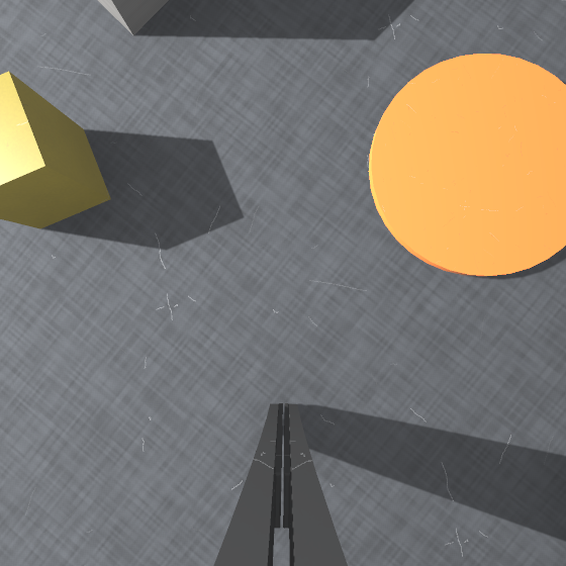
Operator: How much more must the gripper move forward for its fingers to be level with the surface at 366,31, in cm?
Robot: 0.7 centimetres.
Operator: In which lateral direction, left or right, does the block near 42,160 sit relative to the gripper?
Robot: Left.
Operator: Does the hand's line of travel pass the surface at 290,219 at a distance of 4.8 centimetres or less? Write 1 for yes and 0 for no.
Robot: 0
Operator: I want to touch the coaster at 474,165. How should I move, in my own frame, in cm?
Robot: Right by 7.6 centimetres, up by 10.3 centimetres, forward by 0.0 centimetres.
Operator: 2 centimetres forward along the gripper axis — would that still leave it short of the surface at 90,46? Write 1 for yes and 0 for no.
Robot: 0
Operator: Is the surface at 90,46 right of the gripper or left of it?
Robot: Left.
